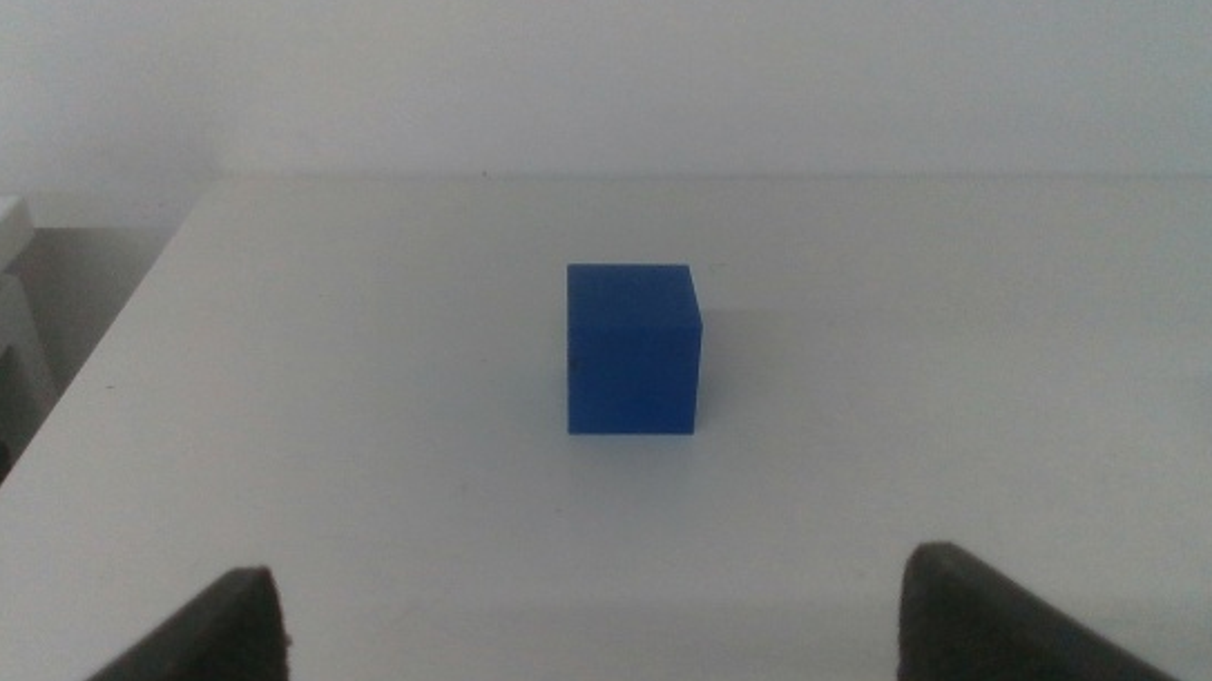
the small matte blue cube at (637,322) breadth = 4.8 centimetres
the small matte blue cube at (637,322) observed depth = 37.0 centimetres
